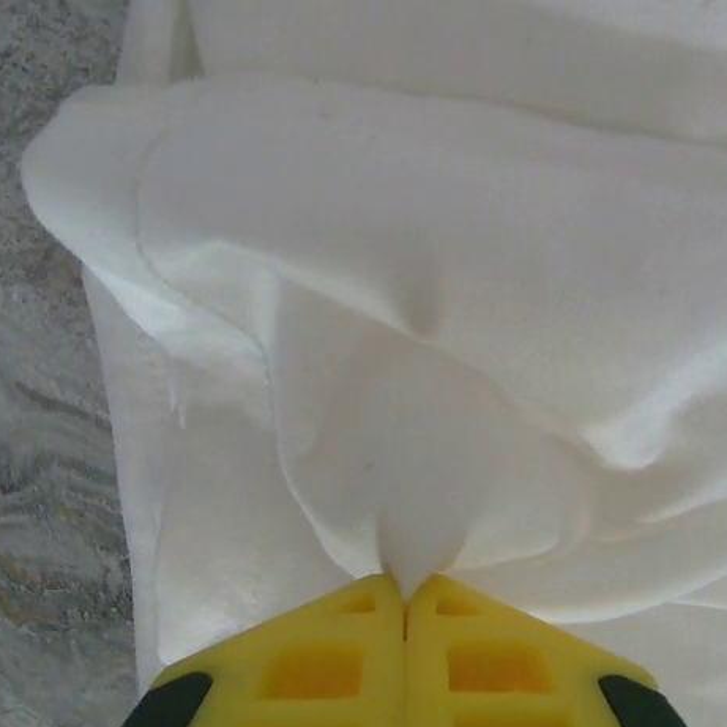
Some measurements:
How far ahead of the fingertips is the white cloth at pixel (502, 295), measured along the gripper's pointing direction, in centimeters? Reply in plain English.
Projected onto the approach axis, the distance from the fingertips to the white cloth at pixel (502, 295) comes to 4.0 centimetres.
How far apart sideways are the gripper tips and the white cloth at pixel (502, 295), and in what direction, in centimeters? Reply in plain English.
Compared with the fingertips, the white cloth at pixel (502, 295) sits off to the side by 1.8 centimetres right.
In the wrist-mounted camera's picture, how far above or below the tool's aim does the white cloth at pixel (502, 295) appear, in centimeters? Reply in plain English.
In the wrist camera image, the vertical offset of the white cloth at pixel (502, 295) from the gripper's pointing line is 3.7 centimetres up.
